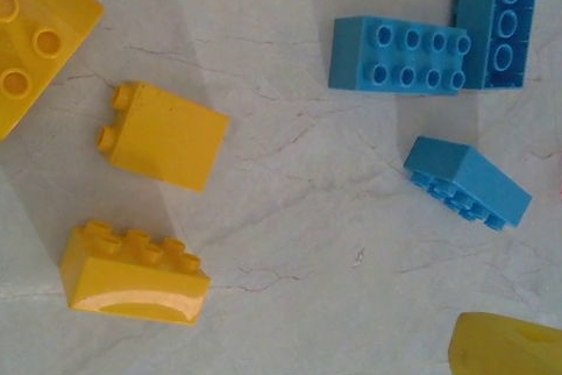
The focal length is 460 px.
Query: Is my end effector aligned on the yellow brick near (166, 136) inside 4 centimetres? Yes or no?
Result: yes
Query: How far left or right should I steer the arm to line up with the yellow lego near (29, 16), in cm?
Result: 5.8 to the left
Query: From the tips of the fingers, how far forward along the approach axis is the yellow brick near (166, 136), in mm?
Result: 87
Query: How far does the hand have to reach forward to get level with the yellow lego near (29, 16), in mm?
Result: 76
